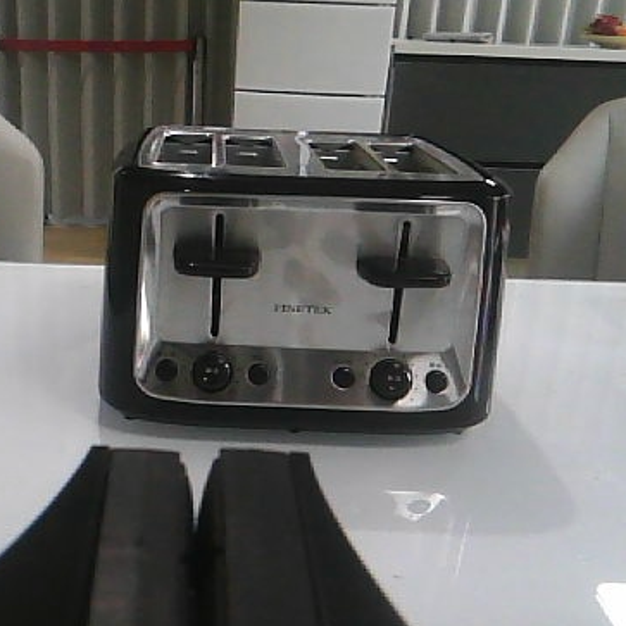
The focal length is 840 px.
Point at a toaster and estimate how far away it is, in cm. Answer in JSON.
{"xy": [304, 280], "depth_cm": 53.4}
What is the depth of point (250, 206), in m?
0.518
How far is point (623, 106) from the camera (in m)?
1.747
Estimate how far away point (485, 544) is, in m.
0.465
